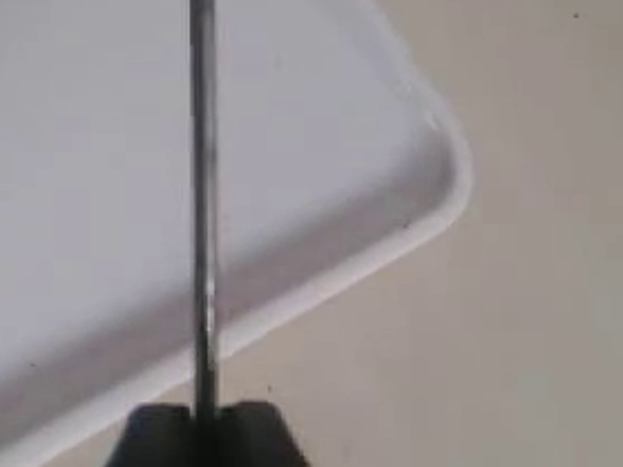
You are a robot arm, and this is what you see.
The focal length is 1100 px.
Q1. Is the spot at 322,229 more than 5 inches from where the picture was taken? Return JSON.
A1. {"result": true}

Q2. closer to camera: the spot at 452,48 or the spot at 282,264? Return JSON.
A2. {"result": "spot at 282,264"}

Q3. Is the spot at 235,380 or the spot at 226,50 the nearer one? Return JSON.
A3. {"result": "spot at 235,380"}

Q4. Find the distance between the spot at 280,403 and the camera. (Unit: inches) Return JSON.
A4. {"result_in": 10.3}

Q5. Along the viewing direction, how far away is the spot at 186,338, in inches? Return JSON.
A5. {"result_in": 9.9}

